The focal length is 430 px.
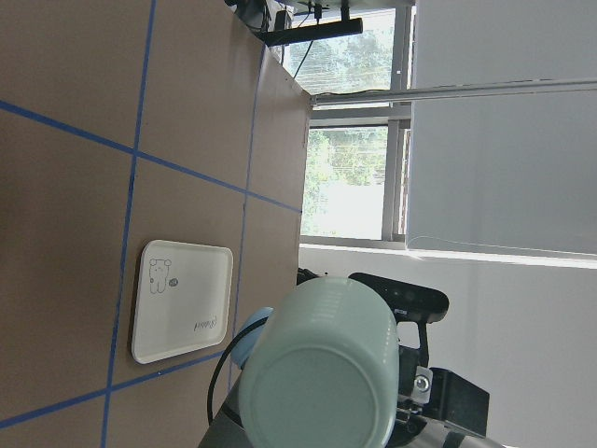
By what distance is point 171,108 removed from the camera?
0.825 meters

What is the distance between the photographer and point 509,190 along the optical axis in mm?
2171

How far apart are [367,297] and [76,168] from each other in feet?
1.750

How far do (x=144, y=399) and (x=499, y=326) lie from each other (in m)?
1.960

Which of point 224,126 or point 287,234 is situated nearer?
point 224,126

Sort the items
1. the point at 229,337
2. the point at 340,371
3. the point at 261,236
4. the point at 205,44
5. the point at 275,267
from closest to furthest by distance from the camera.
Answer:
1. the point at 340,371
2. the point at 205,44
3. the point at 229,337
4. the point at 261,236
5. the point at 275,267

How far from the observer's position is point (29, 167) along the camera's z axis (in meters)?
0.569

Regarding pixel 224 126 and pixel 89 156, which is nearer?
pixel 89 156

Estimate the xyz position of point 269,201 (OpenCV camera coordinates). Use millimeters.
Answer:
(-84, -71, 1244)

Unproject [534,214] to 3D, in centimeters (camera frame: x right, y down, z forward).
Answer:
(116.1, -5.8, 213.2)

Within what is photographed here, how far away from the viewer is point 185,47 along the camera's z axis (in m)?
0.853

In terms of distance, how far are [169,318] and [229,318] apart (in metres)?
0.243

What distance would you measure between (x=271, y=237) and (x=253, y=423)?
1.049 meters

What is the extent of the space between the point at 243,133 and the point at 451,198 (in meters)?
1.517

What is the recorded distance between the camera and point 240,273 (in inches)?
43.76

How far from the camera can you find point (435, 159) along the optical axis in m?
2.306

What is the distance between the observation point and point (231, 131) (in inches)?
40.72

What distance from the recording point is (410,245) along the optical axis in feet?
7.706

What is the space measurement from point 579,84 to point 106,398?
137.8 centimetres

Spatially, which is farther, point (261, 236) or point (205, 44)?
point (261, 236)

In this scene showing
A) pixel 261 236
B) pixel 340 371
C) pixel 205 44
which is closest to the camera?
pixel 340 371

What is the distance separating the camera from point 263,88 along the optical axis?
1175mm

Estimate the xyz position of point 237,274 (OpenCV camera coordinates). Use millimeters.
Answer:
(-155, 124, 1097)
